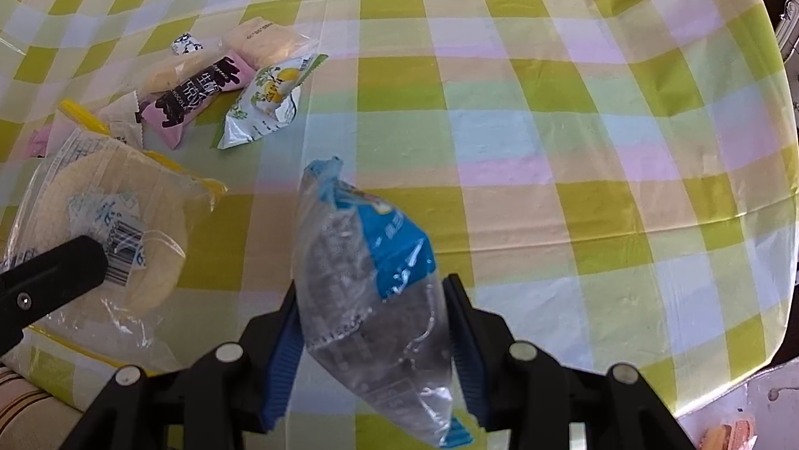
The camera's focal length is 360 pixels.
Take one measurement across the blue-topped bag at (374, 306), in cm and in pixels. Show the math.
Physical size ~ 3.8 cm
Endpoints: (299, 318), (443, 295)
Apparent size = sqrt((443 - 299)**2 + (318 - 295)**2) = 146 px
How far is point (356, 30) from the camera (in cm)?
26.1
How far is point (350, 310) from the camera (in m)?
0.083
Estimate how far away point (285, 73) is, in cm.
19.3
